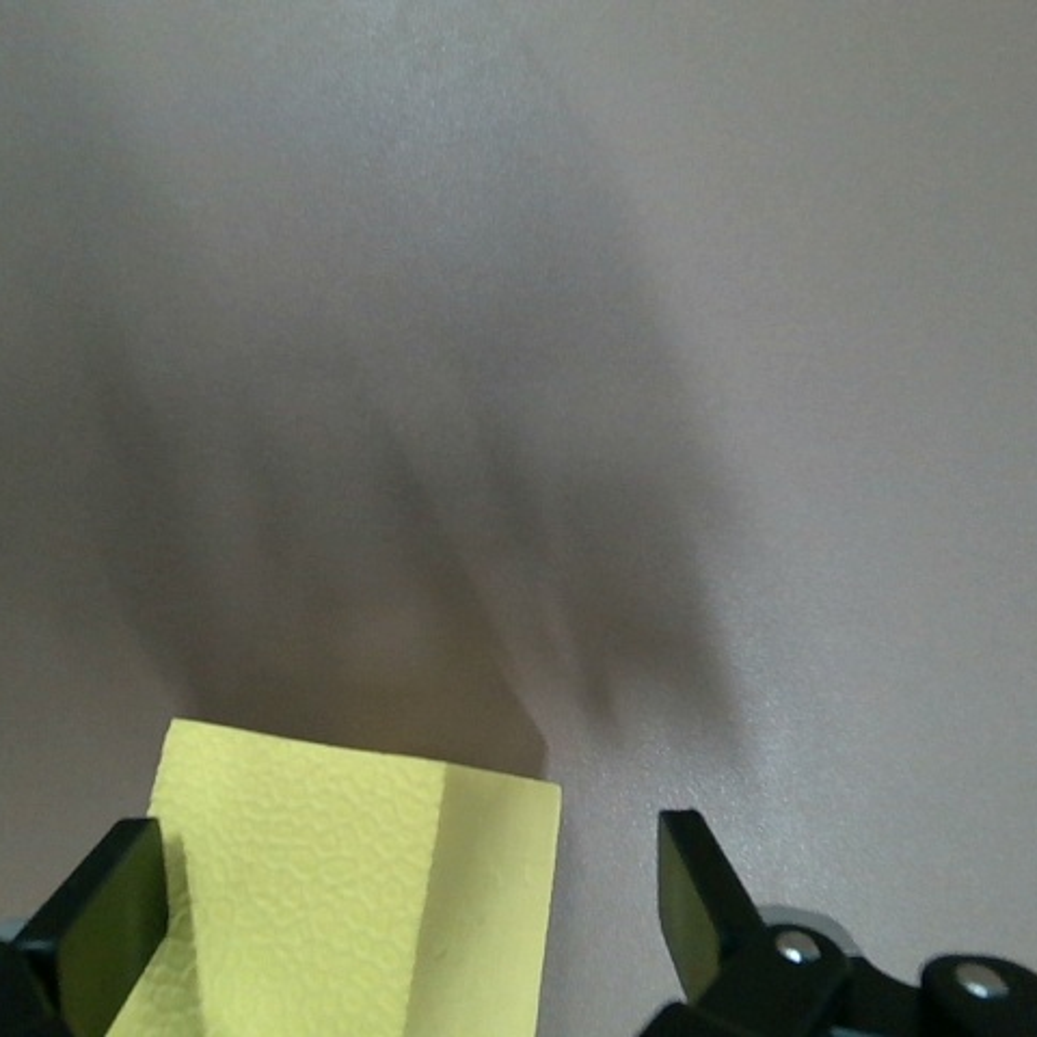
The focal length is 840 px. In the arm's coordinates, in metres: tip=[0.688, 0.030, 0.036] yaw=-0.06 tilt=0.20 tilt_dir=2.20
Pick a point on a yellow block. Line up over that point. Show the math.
Yellow block: pixel (348, 899)
Spot straight below the gripper: (414, 826)
Error right in the image: about -0.007 m
Error up in the image: about -0.005 m
Image right, in the arm's axes = (cos(yaw), sin(yaw)) = (cos(-0.06), sin(-0.06)) = (0.998, -0.060)
Image up, in the arm's axes = (-sin(yaw), cos(yaw)) = (0.060, 0.998)
Move = error right * image right + error up * image up = -0.007 * (0.998, -0.060) + (-0.005) * (0.060, 0.998) = (-0.007, -0.005) m
New position = tip + move = (0.688, 0.030) + (-0.007, -0.005) = (0.681, 0.025) m
Length of the move = sqrt((-0.007)^2 + (-0.005)^2) = 0.009 m
Lined up already (within 0.02 m)? 0.009 < 0.02, so yes
